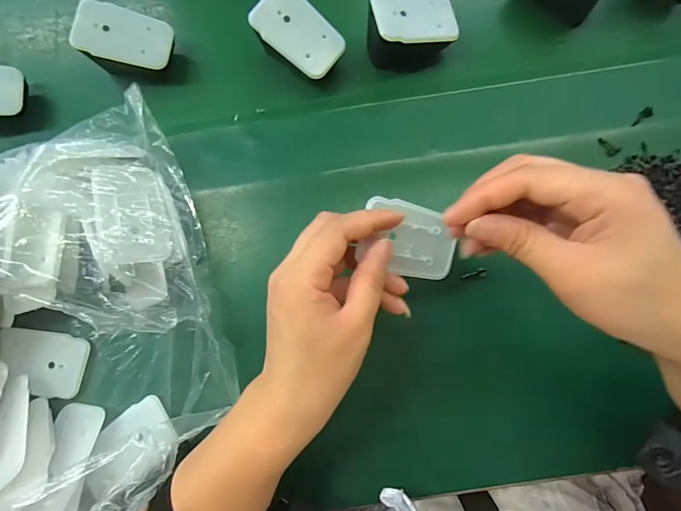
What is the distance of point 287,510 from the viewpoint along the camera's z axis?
0.758 feet

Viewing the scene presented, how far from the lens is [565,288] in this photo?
18.1cm

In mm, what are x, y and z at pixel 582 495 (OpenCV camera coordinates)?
(192, 190, 301)

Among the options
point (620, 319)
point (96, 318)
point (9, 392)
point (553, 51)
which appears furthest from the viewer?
point (553, 51)

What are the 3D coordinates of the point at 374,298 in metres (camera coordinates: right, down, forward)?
(0.019, 0.024, 0.212)

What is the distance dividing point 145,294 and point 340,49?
22.9cm

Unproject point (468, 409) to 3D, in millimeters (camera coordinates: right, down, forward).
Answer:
(98, 119, 293)

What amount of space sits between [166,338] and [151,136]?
150 millimetres

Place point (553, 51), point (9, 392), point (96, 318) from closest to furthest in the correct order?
point (96, 318)
point (9, 392)
point (553, 51)

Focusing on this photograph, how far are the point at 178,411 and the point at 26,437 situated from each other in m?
0.090

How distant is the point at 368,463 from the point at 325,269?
171mm

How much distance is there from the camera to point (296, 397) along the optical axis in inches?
7.63

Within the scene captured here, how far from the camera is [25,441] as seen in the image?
0.244 meters

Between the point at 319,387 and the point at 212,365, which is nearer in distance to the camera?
the point at 319,387

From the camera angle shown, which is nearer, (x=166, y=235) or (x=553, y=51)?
(x=166, y=235)

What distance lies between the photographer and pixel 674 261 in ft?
0.543

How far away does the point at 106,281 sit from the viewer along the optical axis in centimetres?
23.2

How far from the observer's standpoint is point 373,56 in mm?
317

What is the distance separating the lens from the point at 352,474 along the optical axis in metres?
0.277

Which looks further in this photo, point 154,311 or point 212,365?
point 212,365

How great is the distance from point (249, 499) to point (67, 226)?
209 millimetres

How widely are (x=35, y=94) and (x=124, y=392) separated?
25.5cm

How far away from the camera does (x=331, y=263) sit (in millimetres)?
201
